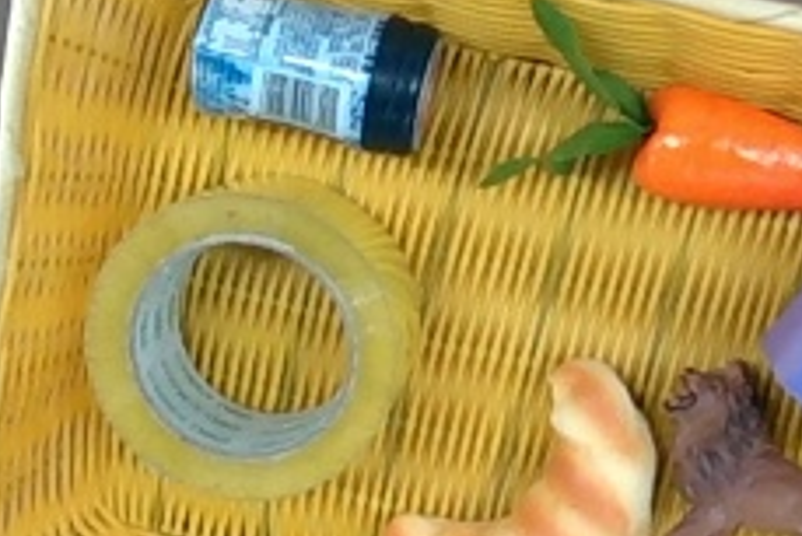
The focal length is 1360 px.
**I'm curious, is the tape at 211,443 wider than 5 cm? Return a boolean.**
true

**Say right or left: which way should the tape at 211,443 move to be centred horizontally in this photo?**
right

